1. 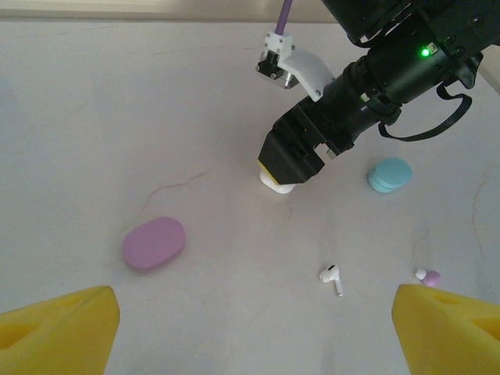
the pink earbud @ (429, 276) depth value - 351 mm
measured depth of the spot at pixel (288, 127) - 284 mm
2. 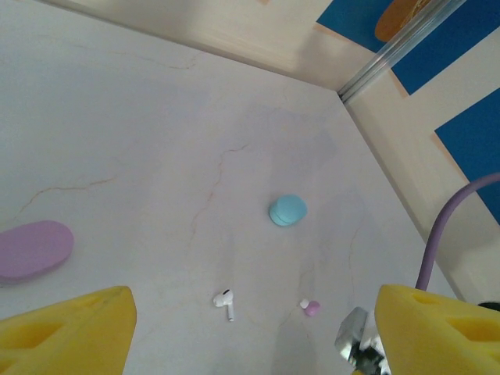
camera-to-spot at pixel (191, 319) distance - 305 mm
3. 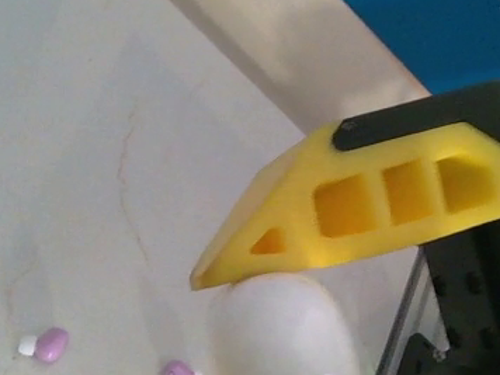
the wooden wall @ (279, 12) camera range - 710 mm
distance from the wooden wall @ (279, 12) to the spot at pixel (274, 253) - 655 mm
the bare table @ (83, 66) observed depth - 523 mm
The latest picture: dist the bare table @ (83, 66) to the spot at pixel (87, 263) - 206 mm
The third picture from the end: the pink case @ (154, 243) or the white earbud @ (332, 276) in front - the pink case
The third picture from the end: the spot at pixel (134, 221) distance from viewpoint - 312 mm
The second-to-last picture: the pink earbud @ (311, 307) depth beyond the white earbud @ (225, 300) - 55 mm
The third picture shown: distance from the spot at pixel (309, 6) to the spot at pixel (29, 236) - 454 mm
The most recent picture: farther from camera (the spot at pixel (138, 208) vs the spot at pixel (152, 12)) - the spot at pixel (152, 12)
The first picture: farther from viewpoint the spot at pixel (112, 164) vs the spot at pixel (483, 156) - the spot at pixel (483, 156)
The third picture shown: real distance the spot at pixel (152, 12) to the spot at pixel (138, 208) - 286 mm
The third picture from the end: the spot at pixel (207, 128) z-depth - 395 mm
